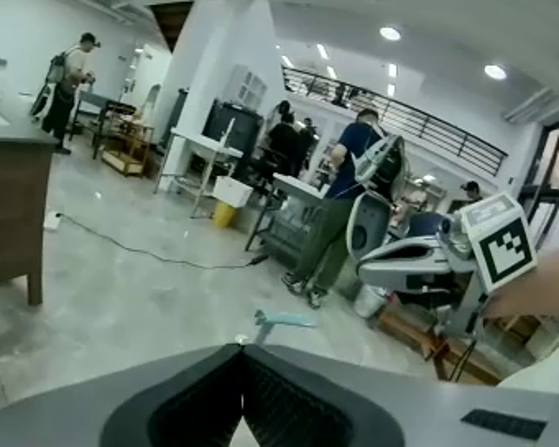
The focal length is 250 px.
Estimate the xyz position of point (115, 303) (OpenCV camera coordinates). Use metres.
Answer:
(-0.800, 0.403, 1.032)

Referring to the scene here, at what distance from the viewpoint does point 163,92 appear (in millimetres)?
3025

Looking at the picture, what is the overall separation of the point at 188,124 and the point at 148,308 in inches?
90.26

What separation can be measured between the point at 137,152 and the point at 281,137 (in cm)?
196.8

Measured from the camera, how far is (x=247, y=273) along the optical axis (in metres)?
1.936

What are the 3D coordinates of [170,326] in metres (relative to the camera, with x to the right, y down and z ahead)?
(-0.529, 0.515, 1.095)

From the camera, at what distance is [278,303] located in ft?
5.733

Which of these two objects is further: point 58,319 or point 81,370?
point 58,319

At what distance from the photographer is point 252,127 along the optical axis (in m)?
3.115

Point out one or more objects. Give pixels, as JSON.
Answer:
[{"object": "dustpan", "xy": [283, 321]}]

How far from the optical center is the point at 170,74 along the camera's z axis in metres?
2.982

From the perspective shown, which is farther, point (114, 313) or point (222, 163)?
point (222, 163)

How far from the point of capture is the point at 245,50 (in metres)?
3.873

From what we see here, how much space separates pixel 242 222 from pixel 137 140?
1840 millimetres

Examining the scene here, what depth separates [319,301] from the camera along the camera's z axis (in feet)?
6.398

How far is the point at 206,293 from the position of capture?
1.468 metres

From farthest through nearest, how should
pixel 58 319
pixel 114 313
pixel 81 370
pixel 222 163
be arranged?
1. pixel 222 163
2. pixel 114 313
3. pixel 58 319
4. pixel 81 370

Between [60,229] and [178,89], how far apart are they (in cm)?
266.4
